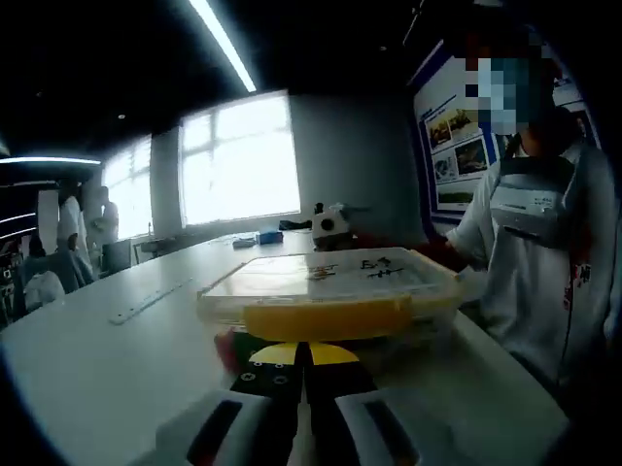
Would you say the ruler-like strip at pixel (145, 301) lies more than 70 centimeters from where the camera is?
[A] Yes
[B] No
Answer:
[B] No
What's the distance to the lidded storage box at pixel (330, 296) from the camera position?
[A] 29 centimeters
[B] 13 centimeters
Answer:
[B] 13 centimeters
Report the depth value at point (378, 161).
[A] 387 centimeters
[B] 82 centimeters
[C] 231 centimeters
[D] 138 centimeters
Answer:
[C] 231 centimeters
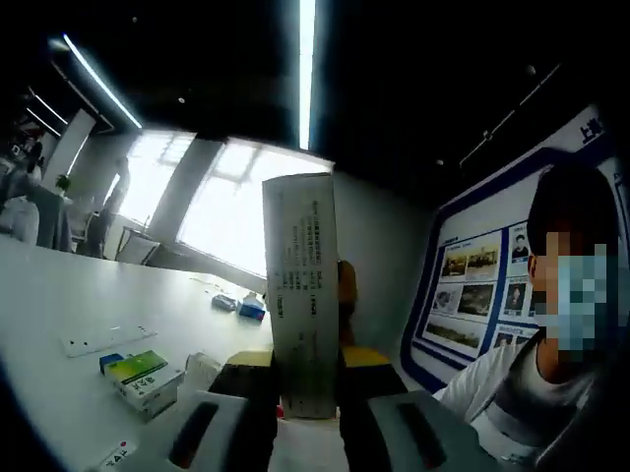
Would you say point (402, 282) lies more than 550 centimeters from where the camera is?
[A] No
[B] Yes
Answer:
[A] No
What's the distance to point (141, 262) from the camera position?
[A] 52 centimeters
[B] 112 centimeters
[C] 242 centimeters
Answer:
[B] 112 centimeters
Report the depth value at point (318, 102).
[A] 384 centimeters
[B] 199 centimeters
Answer:
[B] 199 centimeters
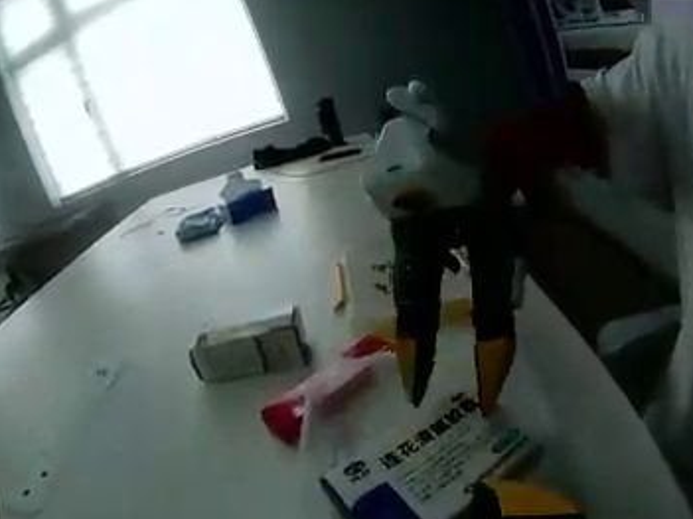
Would you say the blue-and-white box at pixel (427, 474) lies more than 40 centimeters from where the camera is?
[A] Yes
[B] No
Answer:
[B] No
What's the distance to the white table at pixel (111, 464) from the camera position?
[A] 138 centimeters
[B] 35 centimeters
[C] 69 centimeters
Answer:
[B] 35 centimeters
Report the depth value at the grey-white box at pixel (249, 350).
[A] 25 centimeters
[B] 44 centimeters
[C] 76 centimeters
Answer:
[B] 44 centimeters
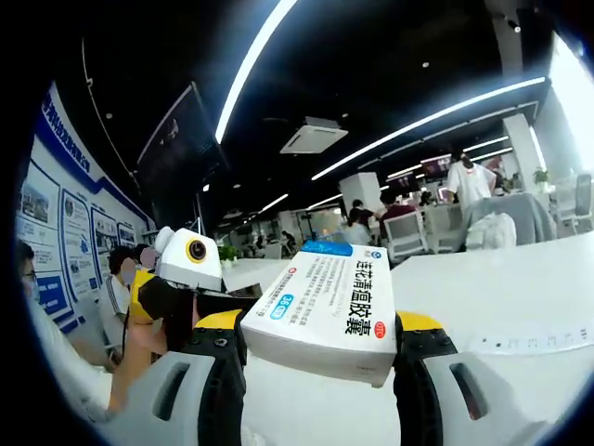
Would you say point (261, 326) lies more than 3.5 centimeters from where the camera is?
[A] Yes
[B] No
Answer:
[A] Yes
What's the distance to point (240, 73) from the camera position?
[A] 134 centimeters
[B] 255 centimeters
[C] 923 centimeters
[D] 485 centimeters
Answer:
[A] 134 centimeters
Report the depth value at point (176, 255).
[A] 16 centimeters
[B] 41 centimeters
[C] 66 centimeters
[D] 26 centimeters
Answer:
[A] 16 centimeters
